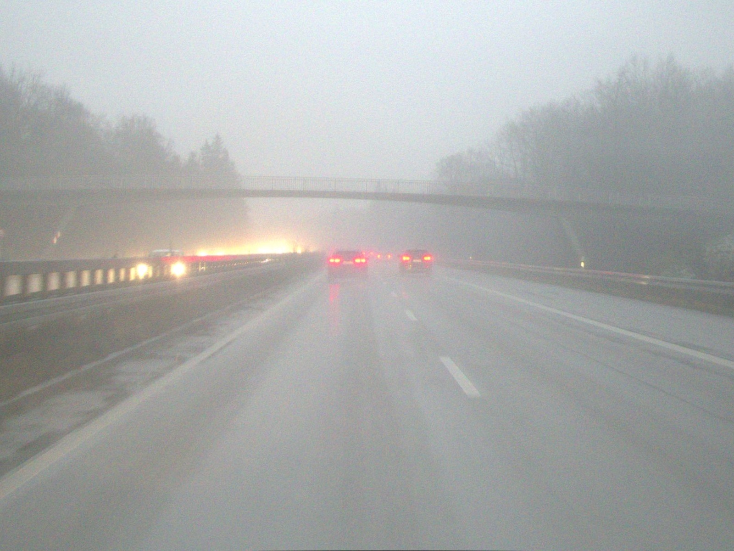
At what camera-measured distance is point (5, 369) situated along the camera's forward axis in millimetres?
16210

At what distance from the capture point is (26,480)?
33.8 feet

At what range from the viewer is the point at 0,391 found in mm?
14842

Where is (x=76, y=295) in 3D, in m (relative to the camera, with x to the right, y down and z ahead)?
(-4.43, 0.31, 24.01)

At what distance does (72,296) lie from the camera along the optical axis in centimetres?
2384

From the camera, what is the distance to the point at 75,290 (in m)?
24.0

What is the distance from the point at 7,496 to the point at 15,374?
6555 mm

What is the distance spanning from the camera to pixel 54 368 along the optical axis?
1756cm

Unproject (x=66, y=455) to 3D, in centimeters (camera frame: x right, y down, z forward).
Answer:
(-222, 132, 1164)

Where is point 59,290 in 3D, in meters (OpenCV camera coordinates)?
(-4.41, 0.21, 22.61)

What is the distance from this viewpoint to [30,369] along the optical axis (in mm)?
17063

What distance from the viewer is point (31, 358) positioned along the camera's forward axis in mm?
18291

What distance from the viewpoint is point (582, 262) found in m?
67.1
